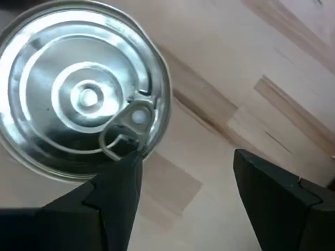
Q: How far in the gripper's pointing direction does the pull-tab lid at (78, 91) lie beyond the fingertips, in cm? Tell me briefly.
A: Estimated 4.5 cm.
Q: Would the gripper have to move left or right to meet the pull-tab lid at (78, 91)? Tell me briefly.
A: I'm going with left.
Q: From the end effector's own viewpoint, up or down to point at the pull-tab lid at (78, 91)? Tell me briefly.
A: Up, toward the pull-tab lid at (78, 91).
